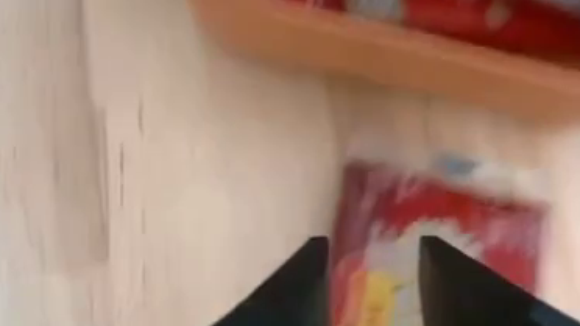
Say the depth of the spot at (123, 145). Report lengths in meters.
Approx. 0.253 m.
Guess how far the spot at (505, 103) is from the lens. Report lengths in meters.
Approx. 0.249 m.
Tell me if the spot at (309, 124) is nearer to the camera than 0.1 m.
No.
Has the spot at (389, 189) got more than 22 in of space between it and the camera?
No.
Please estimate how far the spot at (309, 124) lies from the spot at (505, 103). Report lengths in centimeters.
Approx. 10.1 cm.
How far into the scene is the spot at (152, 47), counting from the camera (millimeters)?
Approx. 260 mm.
